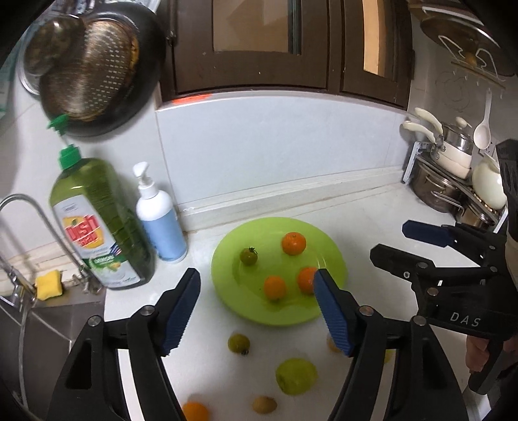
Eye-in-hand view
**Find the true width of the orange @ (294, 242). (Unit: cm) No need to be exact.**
4 cm

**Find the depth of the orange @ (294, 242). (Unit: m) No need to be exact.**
0.33 m

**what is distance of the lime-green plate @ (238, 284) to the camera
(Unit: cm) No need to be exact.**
30 cm

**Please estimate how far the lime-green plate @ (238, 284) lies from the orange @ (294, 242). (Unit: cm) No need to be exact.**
12 cm

